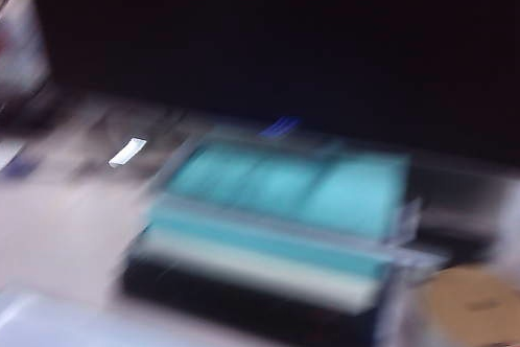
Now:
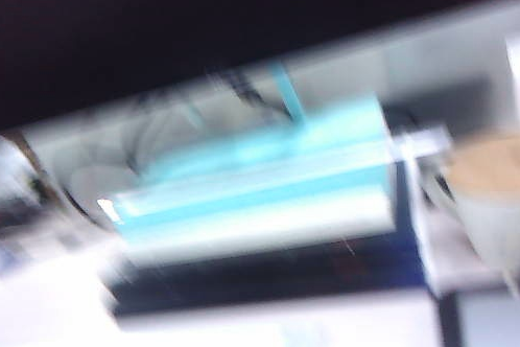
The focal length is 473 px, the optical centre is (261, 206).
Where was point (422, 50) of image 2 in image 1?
hidden
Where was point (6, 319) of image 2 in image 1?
[23, 241]
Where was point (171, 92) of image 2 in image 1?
[236, 124]
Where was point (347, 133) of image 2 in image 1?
[370, 206]
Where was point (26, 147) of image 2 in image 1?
hidden
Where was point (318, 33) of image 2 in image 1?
[384, 138]
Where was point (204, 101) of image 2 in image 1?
hidden
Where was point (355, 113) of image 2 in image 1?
[383, 180]
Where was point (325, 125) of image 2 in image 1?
[354, 183]
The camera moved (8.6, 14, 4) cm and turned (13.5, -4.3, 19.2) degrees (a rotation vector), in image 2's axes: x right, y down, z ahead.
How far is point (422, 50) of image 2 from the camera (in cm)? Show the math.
Same point in image 1: hidden, so can't triangulate
Depth ≈ 55.0 cm
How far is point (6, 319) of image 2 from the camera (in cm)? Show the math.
Same point in image 1: (23, 241)
Lens distortion: small
Corrected for the turn = (23, 241) rotated by (-13.5, 4.3, -19.2) degrees = (96, 427)
Shift in y = 427 - 319 = 108 px
Pixels from centre = 427 - 206 = 221 px
Depth = (focal length × move down - pixels from centre × move ahead) / shift = (473 × 14 - 221 × 4) / 108 = (6622 - 884) / 108 = 5738 / 108 = 53.1 cm
